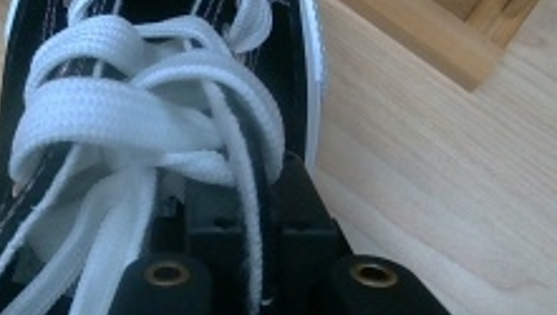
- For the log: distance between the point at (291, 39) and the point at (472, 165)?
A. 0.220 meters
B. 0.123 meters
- B
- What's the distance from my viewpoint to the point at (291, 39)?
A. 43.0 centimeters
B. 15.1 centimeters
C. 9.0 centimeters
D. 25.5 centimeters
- B
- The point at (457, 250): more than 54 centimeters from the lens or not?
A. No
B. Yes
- A
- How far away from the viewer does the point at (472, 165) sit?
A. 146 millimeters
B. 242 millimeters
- B
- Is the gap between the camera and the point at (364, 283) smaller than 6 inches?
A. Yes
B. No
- A
